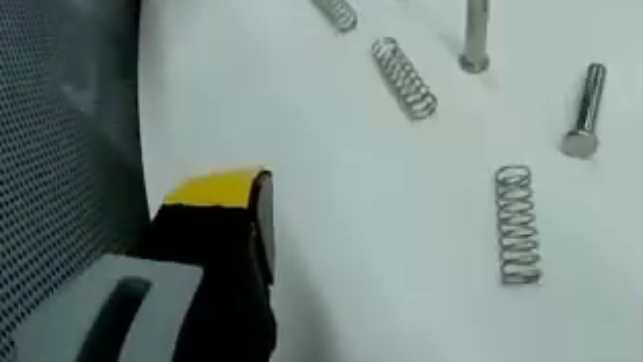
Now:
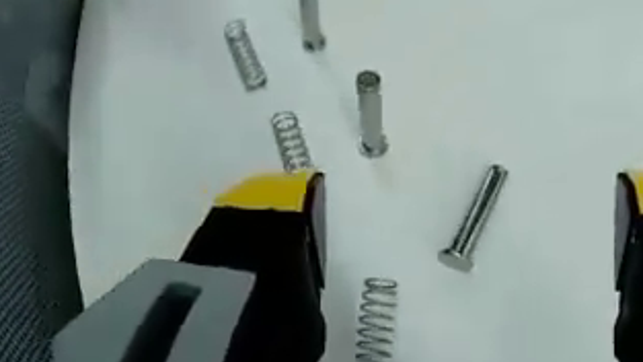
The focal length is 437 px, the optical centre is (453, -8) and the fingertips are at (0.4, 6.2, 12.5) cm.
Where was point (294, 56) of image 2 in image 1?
[379, 3]
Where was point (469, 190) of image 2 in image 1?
[576, 85]
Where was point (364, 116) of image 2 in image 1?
[472, 26]
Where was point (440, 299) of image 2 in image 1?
[571, 182]
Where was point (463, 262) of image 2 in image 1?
[588, 142]
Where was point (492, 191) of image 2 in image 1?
[597, 84]
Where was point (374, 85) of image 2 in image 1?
out of view
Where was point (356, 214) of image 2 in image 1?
[469, 119]
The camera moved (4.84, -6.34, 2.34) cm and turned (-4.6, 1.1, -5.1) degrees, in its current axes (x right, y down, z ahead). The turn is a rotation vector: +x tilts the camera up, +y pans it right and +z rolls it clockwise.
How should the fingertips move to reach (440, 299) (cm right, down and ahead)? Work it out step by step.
Match in image 1: (571, 182)
Lens distortion: too large to triangulate
Depth by eye ≈ 16.2 cm
Right of the camera ≈ -0.6 cm
Down from the camera ≈ 13.9 cm
Offset = (right, down, depth) - fingertips = (-0.6, 13.9, 16.2) - (0.4, 6.2, 12.5) = (-1.0, 7.7, 3.7) cm
Would closing now pinch that exact spot? no
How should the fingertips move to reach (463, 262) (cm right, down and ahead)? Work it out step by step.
Match in image 1: (588, 142)
Lens distortion: too large to triangulate
Depth by eye ≈ 17.5 cm
Right of the camera ≈ 0.5 cm
Down from the camera ≈ 12.5 cm
Offset = (right, down, depth) - fingertips = (0.5, 12.5, 17.5) - (0.4, 6.2, 12.5) = (0.1, 6.3, 5.0) cm
Would closing now pinch that exact spot? no
